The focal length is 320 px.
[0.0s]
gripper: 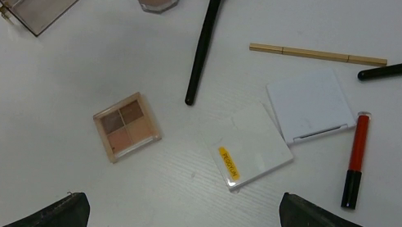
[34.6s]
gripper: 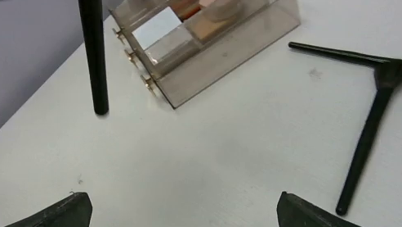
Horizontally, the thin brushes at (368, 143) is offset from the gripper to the right.
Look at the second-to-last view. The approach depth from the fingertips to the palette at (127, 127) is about 19.9 centimeters.
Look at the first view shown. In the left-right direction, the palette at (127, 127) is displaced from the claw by 6.7 centimeters left.
